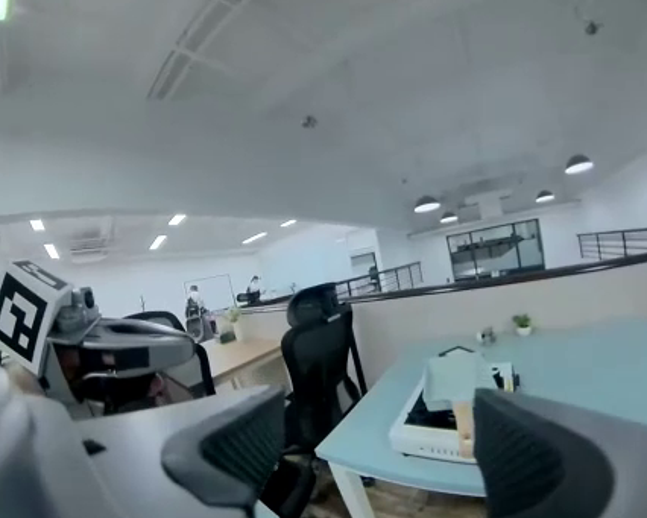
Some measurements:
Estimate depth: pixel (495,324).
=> Approx. 0.86 metres.
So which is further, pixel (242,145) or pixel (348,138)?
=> Pixel (348,138).
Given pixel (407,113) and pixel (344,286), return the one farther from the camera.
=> Pixel (344,286).
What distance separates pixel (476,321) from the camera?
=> Approx. 0.92 metres.
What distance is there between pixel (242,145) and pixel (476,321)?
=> Approx. 3.24 metres.
